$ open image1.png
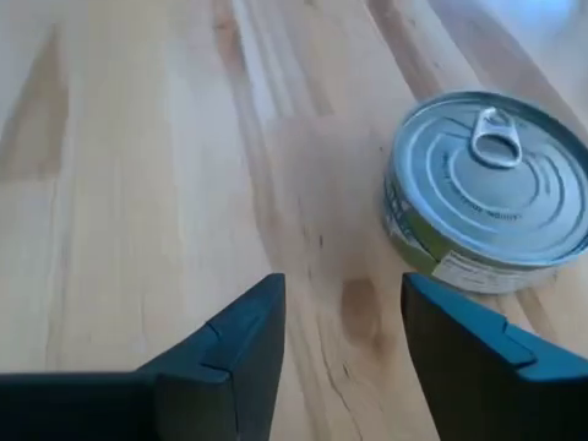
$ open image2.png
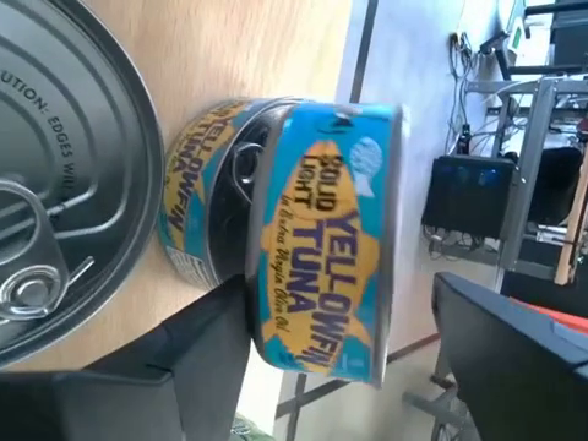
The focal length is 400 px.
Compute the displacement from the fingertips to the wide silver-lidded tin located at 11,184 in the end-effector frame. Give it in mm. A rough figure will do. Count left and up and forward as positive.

(71, 35, -19)

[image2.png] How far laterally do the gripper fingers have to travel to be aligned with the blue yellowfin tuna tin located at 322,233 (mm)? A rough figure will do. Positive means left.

8

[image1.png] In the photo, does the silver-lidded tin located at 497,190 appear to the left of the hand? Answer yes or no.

No.

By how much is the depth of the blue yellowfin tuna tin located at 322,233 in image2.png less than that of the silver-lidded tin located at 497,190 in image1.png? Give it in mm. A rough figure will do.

58

